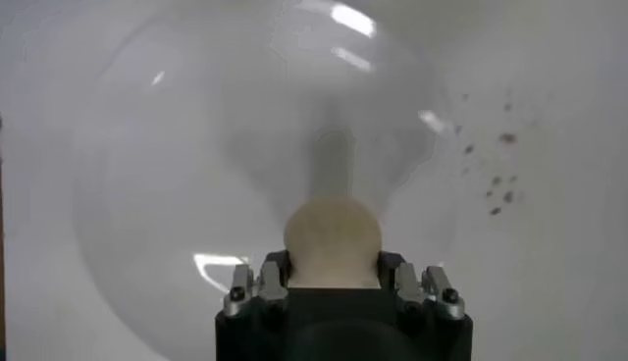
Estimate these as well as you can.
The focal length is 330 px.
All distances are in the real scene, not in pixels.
Between pixel (544, 45) and pixel (151, 330), the distance is 43.2 centimeters.
In camera coordinates, pixel (154, 138) has a depth of 26.9 centimeters.
The z-distance from the camera to pixel (78, 268) is 27.1 centimeters.
The straight-line distance between pixel (78, 268) and pixel (154, 138) is 12.7 centimeters.
The scene depth at pixel (131, 273) is 26.6 centimeters.
